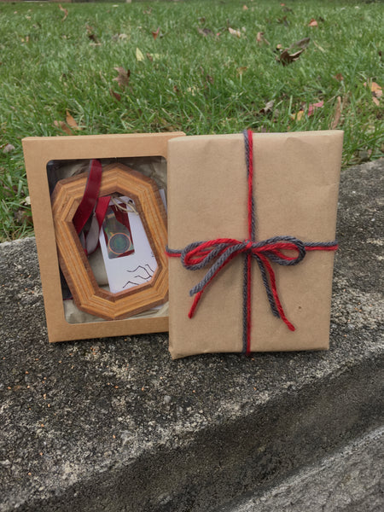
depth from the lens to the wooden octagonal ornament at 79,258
0.56 metres

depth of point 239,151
0.51 metres

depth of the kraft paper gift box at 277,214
0.53 metres

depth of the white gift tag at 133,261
0.57 metres

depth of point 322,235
0.53 metres

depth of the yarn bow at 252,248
0.52 metres

